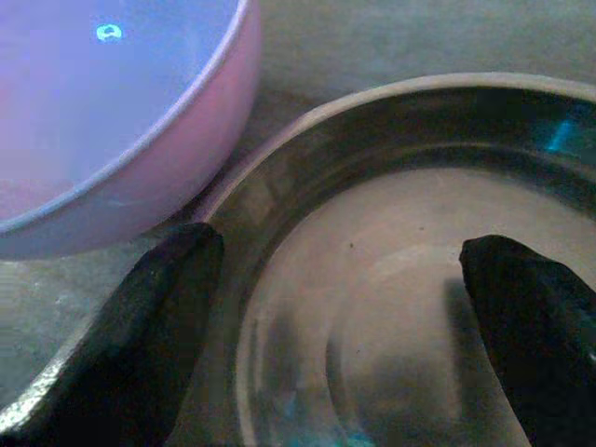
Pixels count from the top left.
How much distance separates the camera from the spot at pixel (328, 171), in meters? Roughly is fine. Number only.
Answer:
0.12
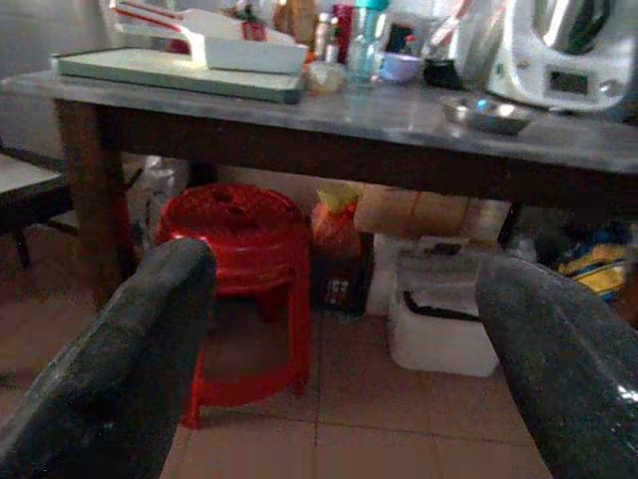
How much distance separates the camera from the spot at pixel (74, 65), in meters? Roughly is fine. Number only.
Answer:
0.60
